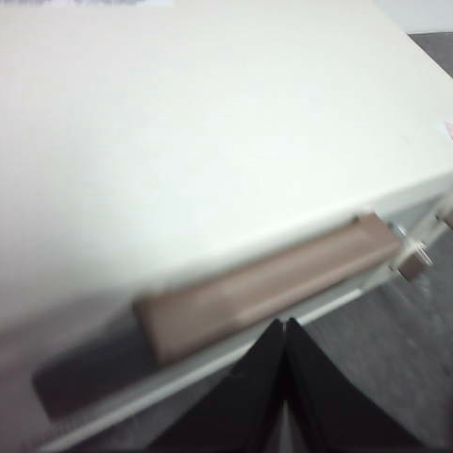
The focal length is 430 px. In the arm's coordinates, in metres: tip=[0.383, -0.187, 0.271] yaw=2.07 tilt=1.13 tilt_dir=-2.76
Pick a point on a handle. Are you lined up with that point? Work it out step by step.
Handle: pixel (259, 292)
Going straight down, the gripper lands at: (263, 381)
Gap right in the picture ≈ -0.002 m
Gap up in the picture ≈ 0.043 m
Picture right, in the arm's axes = (cos(yaw), sin(yaw)) = (cos(2.07), sin(2.07)) = (-0.479, 0.878)
Picture up, in the arm's axes = (-sin(yaw), cos(yaw)) = (-0.878, -0.479)
Move = gap right × picture right + gap up × picture up = -0.002 × (-0.479, 0.878) + 0.043 × (-0.878, -0.479) = (-0.037, -0.022) m
Goal = tip + move = (0.383, -0.187) + (-0.037, -0.022) = (0.346, -0.209) m
Length of the move = √((-0.037)² + (-0.022)²) = 0.043 m
Lined up (within 0.02 m)? 0.043 ≥ 0.02, so no
